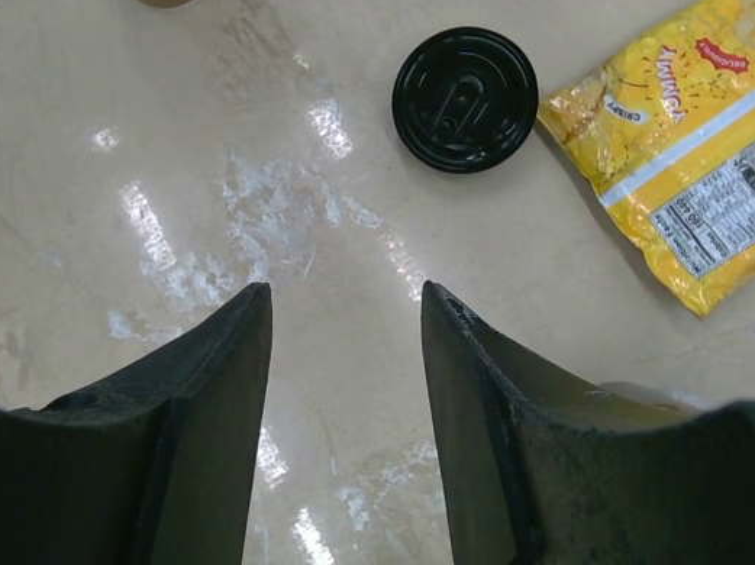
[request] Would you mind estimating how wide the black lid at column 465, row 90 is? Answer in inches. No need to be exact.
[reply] ~3in
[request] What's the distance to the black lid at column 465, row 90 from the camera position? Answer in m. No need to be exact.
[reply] ~0.37m
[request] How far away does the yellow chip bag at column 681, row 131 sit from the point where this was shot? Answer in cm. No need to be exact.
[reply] ~37cm
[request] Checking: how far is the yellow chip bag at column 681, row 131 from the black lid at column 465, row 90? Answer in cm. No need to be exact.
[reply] ~14cm
